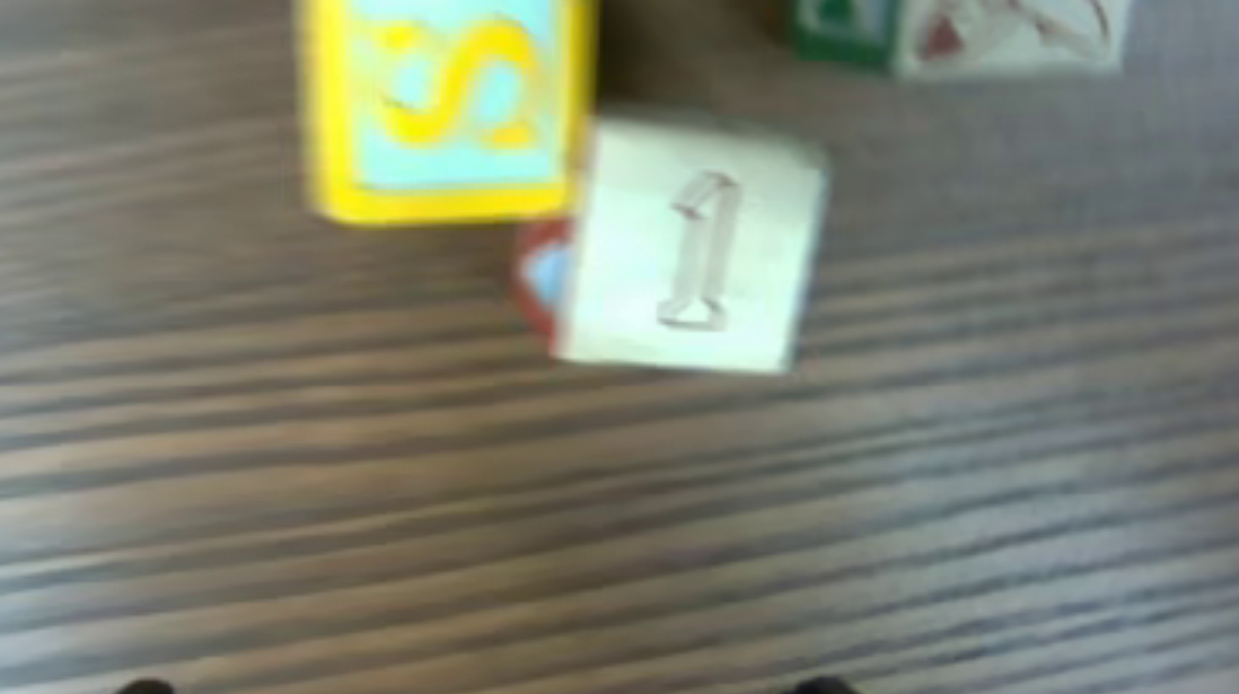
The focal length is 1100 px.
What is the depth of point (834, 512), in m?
0.184
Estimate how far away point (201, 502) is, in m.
0.165
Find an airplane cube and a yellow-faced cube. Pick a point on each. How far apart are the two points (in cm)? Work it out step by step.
Airplane cube: pixel (665, 282), depth: about 13.2 cm
Yellow-faced cube: pixel (445, 25), depth: about 11.7 cm
Gap across the image: about 3.7 cm
Depth gap = 13.2 - 11.7 = 1.5 cm
Distance = sqrt(gap across the image^2 + depth gap^2) = sqrt(3.7^2 + 1.5^2) = 4.0 cm
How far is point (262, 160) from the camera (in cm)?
14.9
